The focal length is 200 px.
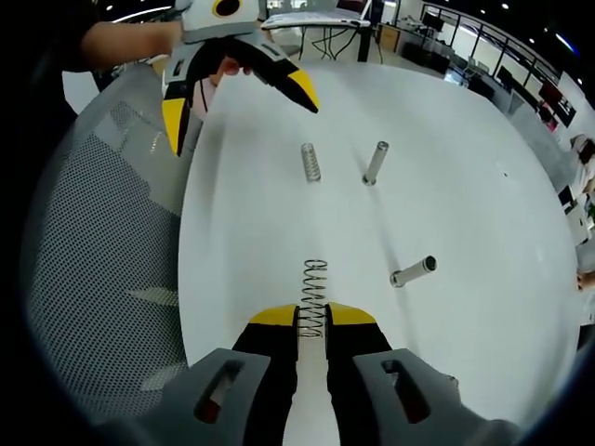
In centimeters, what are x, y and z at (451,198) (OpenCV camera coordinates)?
(19.6, -2.8, 21.2)

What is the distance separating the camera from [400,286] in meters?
0.162

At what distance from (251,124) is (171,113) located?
0.544 ft

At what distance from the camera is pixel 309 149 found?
22.8 centimetres

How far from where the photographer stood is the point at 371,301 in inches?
6.16

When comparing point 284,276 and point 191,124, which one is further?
point 191,124

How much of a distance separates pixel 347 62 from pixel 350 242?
1.852 feet

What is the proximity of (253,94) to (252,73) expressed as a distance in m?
0.139

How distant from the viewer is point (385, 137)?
260 millimetres

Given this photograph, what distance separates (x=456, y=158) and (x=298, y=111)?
0.927 ft

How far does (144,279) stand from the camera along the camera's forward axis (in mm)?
145

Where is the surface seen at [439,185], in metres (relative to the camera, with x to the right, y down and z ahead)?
(0.182, -0.047, 0.222)

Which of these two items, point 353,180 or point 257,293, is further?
point 353,180

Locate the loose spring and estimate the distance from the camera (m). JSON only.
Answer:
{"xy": [310, 161], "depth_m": 0.221}

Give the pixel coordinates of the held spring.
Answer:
(314,298)

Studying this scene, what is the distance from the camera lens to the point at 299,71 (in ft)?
0.519

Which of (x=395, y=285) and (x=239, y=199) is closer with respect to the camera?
(x=395, y=285)

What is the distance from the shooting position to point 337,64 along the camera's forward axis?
0.425 metres

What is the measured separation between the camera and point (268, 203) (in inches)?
7.90
